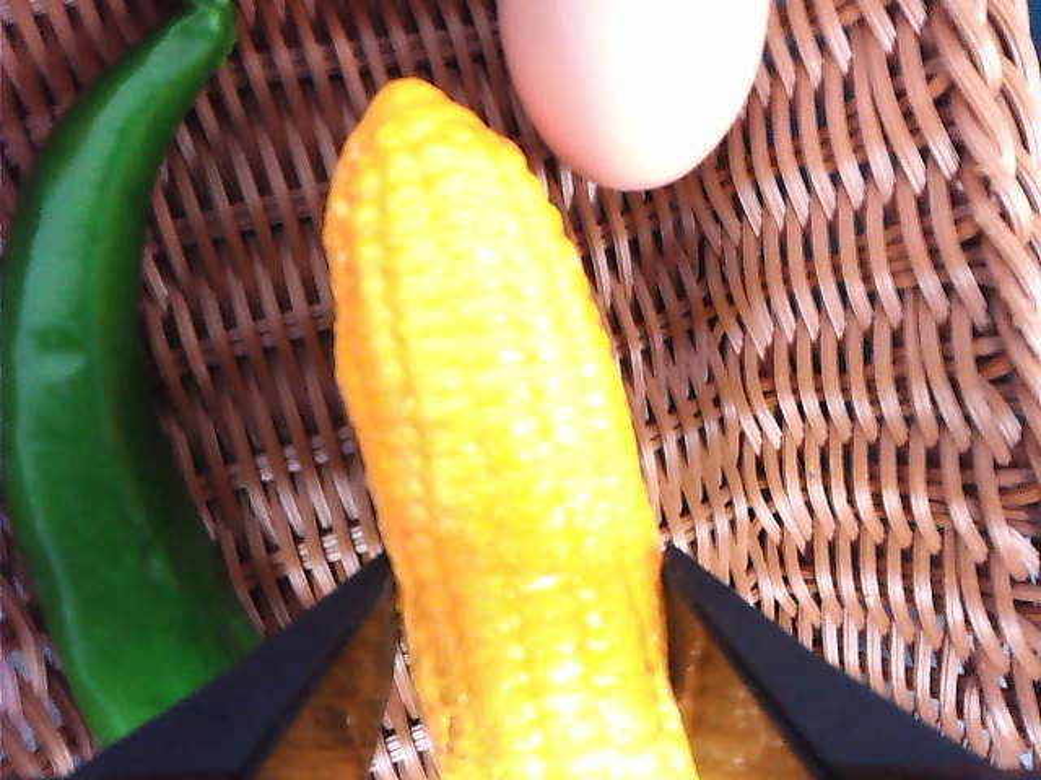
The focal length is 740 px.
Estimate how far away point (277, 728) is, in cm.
7.5
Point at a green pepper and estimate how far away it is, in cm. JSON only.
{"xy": [82, 441], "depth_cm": 11.2}
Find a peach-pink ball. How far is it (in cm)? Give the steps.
Pixel: (635, 73)
Edges: (519, 95), (747, 95)
Apparent size = 747 - 519 = 228 px
Physical size: about 3.8 cm
Distance from the camera = focal length * physical size / apparent size = 740 * 3.8 / 228 = 12.3 cm
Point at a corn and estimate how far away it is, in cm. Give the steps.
Pixel: (490, 457)
Edges: (366, 474), (628, 410)
Apparent size = sqrt((628 - 366)^2 + (474 - 410)^2) = 270 px
Physical size: about 4.0 cm
Distance from the camera = focal length * physical size / apparent size = 740 * 4.0 / 270 = 11.0 cm
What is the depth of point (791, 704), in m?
0.076
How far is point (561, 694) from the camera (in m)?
0.099
